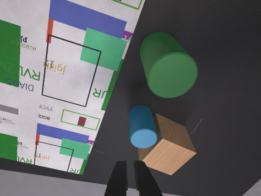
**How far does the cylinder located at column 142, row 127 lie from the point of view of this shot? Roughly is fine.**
around 21 centimetres

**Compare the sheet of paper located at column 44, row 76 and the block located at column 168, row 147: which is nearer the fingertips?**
the block

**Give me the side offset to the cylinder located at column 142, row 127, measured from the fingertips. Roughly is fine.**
right by 2 centimetres

